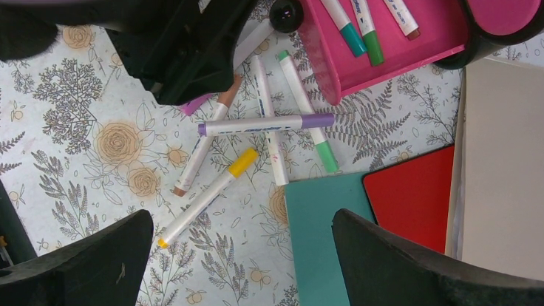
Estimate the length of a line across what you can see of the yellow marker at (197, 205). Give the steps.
Physical span ≈ 12.3 cm
Edges: (158, 245), (254, 151)
Span in the image = √((254 - 158)² + (245 - 151)²) = 134 px
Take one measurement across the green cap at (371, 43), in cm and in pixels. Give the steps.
Physical span ≈ 3.0 cm
Edges: (368, 32), (378, 64)
Span in the image = √((378 - 368)² + (64 - 32)²) = 34 px
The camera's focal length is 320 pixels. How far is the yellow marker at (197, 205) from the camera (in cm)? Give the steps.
Distance from the camera = focal length · physical span / span in the image = 320 · 12.3 / 134 = 29.4 cm
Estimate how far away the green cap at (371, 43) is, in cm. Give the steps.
Distance from the camera = focal length · physical span / span in the image = 320 · 3.0 / 34 = 28.2 cm
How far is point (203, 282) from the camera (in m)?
0.303
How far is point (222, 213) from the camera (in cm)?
30.4
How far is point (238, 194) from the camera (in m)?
0.305
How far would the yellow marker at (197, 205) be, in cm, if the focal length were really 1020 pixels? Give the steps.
Distance from the camera = focal length · physical span / span in the image = 1020 · 12.3 / 134 = 93.6 cm
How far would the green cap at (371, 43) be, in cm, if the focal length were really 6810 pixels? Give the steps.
Distance from the camera = focal length · physical span / span in the image = 6810 · 3.0 / 34 = 600.9 cm
